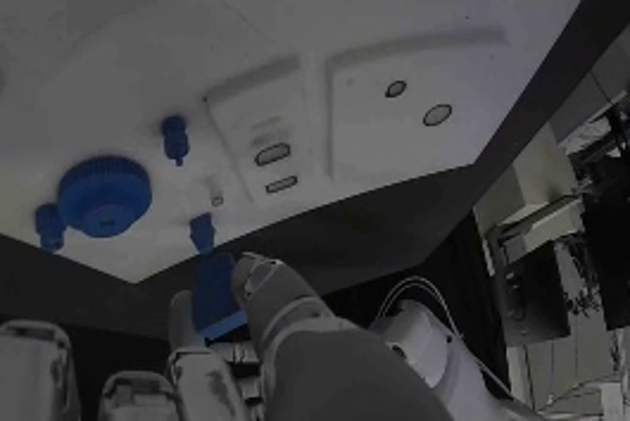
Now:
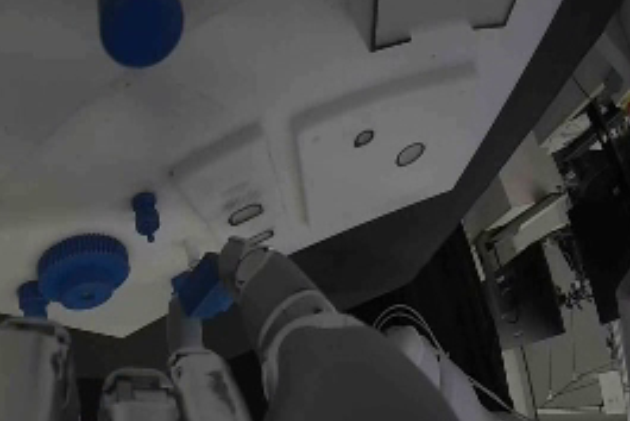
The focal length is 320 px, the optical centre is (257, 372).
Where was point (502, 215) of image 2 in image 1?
[515, 211]
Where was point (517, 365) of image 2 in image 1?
[519, 364]
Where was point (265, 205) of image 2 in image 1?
[292, 147]
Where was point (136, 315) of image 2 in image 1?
[154, 253]
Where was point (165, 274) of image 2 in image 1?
[185, 212]
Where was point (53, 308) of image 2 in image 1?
[70, 234]
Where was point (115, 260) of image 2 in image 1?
[138, 187]
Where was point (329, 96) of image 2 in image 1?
[366, 41]
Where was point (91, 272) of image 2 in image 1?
[113, 196]
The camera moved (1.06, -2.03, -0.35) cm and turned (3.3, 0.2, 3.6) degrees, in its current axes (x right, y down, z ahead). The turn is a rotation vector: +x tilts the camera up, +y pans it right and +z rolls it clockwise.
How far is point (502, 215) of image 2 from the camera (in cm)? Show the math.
Match in image 1: (515, 211)
Lens distortion: too large to triangulate
Depth by eye ≈ 112.4 cm
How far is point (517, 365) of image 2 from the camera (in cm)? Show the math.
Match in image 1: (519, 364)
Lens distortion: too large to triangulate
Depth by eye ≈ 334.2 cm
